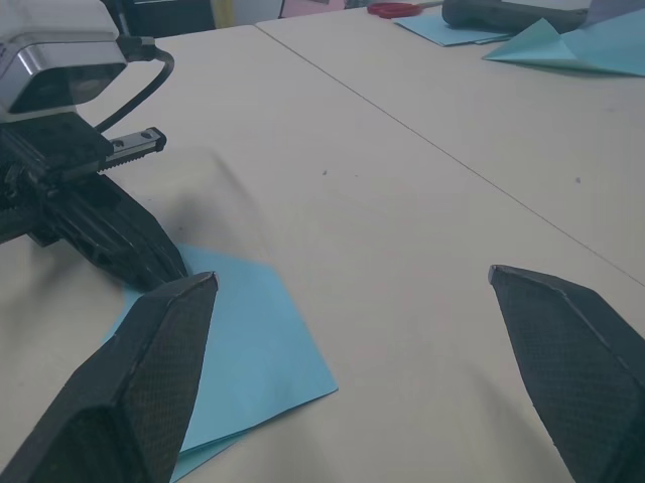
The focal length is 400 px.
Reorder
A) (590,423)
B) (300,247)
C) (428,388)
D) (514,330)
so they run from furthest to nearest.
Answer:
(300,247) > (428,388) > (514,330) > (590,423)

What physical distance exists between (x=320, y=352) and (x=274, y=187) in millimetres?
141

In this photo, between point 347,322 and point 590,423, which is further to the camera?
point 347,322

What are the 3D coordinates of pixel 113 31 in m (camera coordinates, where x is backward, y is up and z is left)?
(-0.179, 0.095, 0.097)

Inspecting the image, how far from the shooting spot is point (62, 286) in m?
0.212

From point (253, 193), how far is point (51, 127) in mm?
125

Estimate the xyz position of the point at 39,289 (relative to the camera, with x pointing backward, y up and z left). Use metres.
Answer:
(-0.211, -0.028, 0.154)

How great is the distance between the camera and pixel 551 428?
77 millimetres

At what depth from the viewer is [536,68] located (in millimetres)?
446

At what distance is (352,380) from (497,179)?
0.634ft

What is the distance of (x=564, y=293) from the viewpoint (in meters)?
0.074

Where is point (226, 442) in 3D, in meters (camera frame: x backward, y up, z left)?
(-0.150, -0.079, 0.037)

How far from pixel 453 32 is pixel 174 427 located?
61.7cm

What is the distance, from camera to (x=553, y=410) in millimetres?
76

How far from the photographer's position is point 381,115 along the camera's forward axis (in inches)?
14.67

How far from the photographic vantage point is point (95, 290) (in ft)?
0.683

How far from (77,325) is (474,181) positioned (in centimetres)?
26.3

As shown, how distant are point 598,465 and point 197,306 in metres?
0.079

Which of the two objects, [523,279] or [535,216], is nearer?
[523,279]

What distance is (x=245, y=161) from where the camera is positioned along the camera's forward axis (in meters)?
0.310

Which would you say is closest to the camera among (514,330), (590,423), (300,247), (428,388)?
(590,423)

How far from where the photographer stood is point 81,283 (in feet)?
0.696

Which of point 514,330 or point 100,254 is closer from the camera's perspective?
point 514,330
